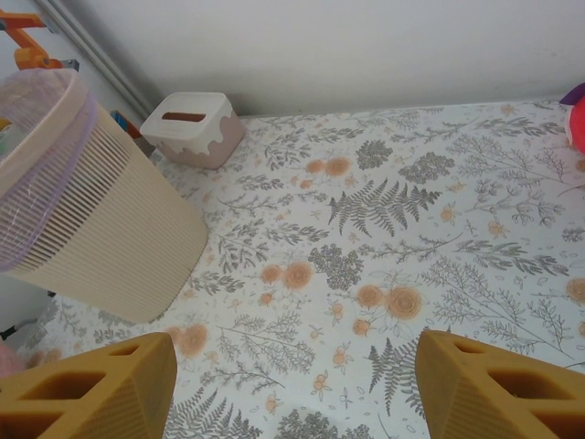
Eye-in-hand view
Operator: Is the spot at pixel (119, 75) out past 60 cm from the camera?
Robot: Yes
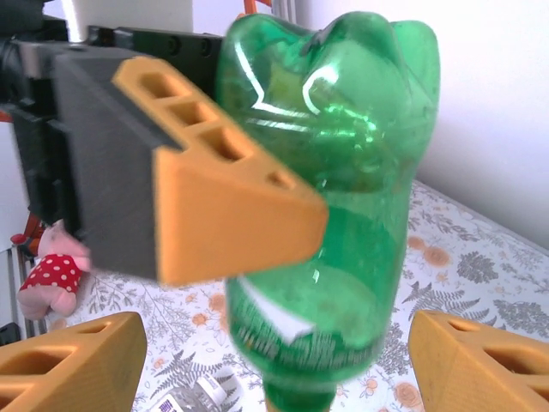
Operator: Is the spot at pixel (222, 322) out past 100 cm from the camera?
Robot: No
